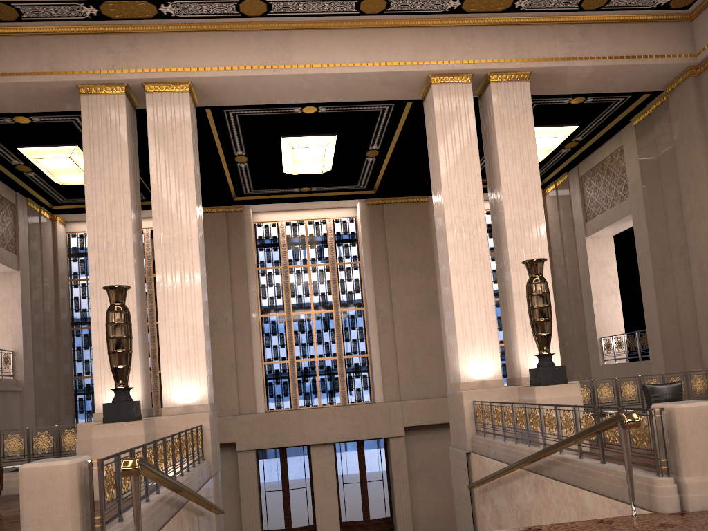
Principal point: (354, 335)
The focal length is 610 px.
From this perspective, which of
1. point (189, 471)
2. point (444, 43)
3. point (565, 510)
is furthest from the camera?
point (444, 43)

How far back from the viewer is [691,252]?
1123cm

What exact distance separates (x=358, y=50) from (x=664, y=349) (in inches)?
331

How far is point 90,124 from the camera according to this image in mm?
9773

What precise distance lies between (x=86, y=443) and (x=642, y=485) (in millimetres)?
7535

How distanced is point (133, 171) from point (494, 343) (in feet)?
21.6

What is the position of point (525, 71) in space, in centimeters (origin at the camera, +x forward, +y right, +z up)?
(1054, 297, 457)

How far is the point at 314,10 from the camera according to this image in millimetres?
9782

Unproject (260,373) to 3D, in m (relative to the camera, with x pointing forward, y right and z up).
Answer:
(16.37, -2.52, -1.03)

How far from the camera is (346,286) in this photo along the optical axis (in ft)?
57.1

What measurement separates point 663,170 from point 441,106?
196 inches

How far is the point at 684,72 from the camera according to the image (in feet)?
36.1

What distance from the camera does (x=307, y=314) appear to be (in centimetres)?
1722

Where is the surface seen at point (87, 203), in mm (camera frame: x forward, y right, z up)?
(9646, -4221, 2087)

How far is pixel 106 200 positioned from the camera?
9682mm

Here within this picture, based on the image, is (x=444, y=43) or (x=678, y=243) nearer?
(x=444, y=43)

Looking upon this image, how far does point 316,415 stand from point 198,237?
7357 mm

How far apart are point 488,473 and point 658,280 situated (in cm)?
658

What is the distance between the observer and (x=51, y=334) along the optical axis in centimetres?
1552

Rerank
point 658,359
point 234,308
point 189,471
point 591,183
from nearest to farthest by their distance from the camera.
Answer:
point 189,471 < point 658,359 < point 591,183 < point 234,308

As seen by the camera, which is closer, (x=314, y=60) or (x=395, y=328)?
(x=314, y=60)

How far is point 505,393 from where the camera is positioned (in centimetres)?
974

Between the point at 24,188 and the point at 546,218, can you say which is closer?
the point at 24,188
